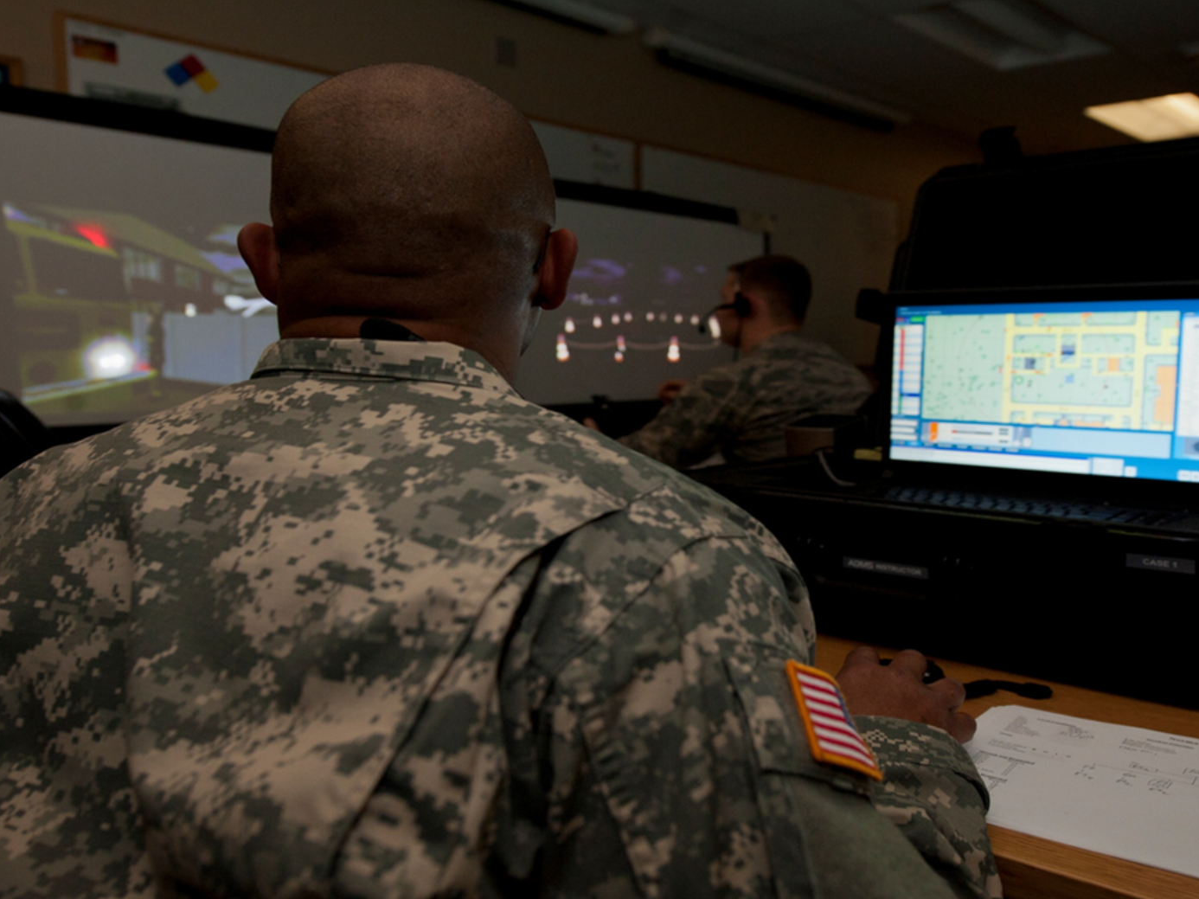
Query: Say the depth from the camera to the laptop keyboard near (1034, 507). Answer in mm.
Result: About 1048 mm
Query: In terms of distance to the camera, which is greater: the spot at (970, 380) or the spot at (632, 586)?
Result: The spot at (970, 380)
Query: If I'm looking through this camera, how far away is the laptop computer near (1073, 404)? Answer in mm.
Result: About 1160 mm
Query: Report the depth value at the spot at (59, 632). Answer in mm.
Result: About 687 mm
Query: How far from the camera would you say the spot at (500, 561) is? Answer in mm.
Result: About 593 mm
